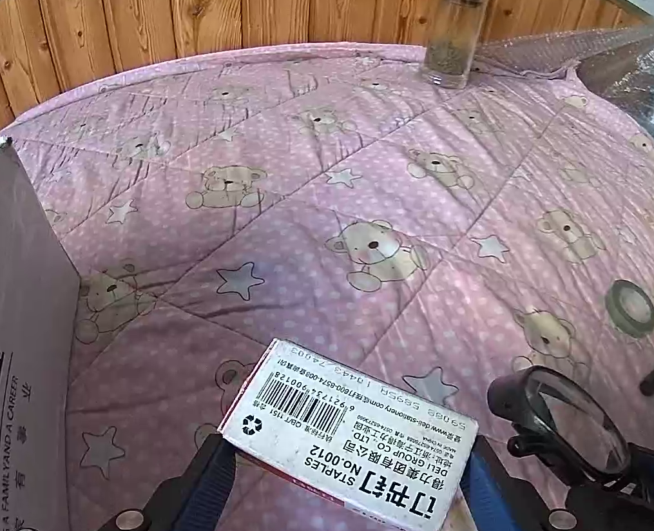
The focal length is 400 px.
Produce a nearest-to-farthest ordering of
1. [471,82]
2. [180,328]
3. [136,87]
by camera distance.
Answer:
[180,328] < [136,87] < [471,82]

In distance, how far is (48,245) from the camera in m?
0.19

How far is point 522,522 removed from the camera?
0.06m

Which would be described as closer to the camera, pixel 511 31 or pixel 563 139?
pixel 563 139

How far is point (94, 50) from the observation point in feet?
1.40

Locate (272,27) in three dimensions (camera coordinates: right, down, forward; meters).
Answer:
(-0.078, -0.340, 0.483)

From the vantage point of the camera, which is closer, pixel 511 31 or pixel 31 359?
pixel 31 359

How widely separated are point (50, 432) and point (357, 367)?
6.58 inches

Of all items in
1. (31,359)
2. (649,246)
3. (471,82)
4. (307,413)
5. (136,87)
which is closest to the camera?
(307,413)

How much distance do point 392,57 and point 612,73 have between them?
47.0 centimetres

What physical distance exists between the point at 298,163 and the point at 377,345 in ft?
0.59

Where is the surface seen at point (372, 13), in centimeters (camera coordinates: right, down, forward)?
(5.9, -37.1, 49.1)

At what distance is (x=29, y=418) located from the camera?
5.27 inches

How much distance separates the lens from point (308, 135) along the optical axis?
1.172 ft

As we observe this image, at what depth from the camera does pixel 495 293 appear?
0.786 feet

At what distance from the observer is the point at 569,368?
0.20 metres

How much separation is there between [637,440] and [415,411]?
0.629ft

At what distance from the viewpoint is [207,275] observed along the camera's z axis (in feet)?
0.80

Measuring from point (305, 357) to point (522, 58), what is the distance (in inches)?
26.43

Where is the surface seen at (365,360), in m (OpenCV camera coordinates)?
(0.020, 0.050, 0.206)

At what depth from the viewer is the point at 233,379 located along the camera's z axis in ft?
0.64

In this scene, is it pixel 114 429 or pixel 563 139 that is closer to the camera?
pixel 114 429

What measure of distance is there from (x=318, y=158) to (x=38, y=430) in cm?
28.3
